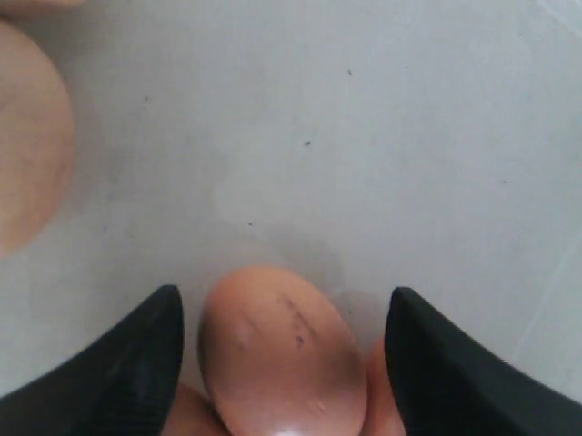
- What's the spatial distance between the brown egg near (277, 349) and the spot at (87, 263) in centimeters?
- ~7.1 centimeters.
- Can you tell if the spot at (87, 263) is closer to the camera than the brown egg near (277, 349)? True or false?
- False.
- At what distance from the camera does the spot at (145, 331) appear in centimeters?
- ~9.2 centimeters.
- Who is nearer to the camera, the spot at (262, 174) or the spot at (526, 118)?
- The spot at (262, 174).
